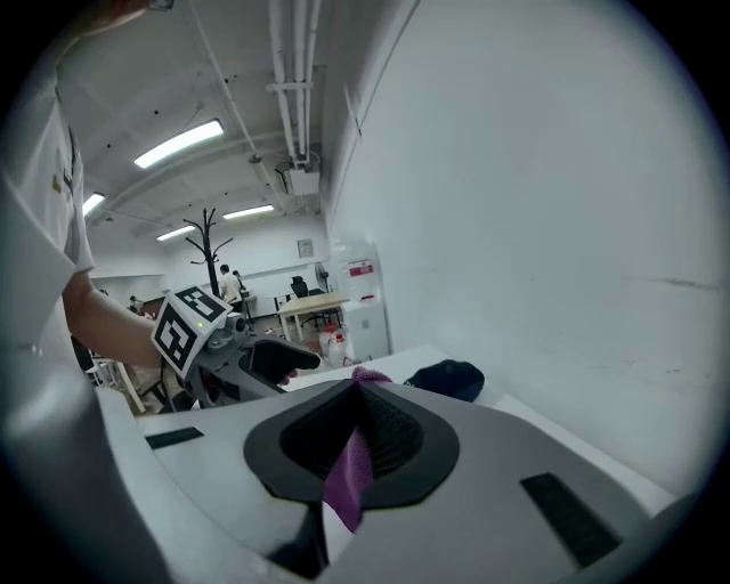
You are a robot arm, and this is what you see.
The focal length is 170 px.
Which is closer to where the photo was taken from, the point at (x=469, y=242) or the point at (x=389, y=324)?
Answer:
The point at (x=469, y=242) is closest.
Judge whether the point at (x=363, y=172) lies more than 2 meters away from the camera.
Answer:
no
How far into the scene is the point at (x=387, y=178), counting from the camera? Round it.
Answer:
Close to 0.86 meters.
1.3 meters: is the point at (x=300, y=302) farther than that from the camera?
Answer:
yes
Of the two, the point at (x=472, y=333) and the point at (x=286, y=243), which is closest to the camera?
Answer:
It's the point at (x=472, y=333).
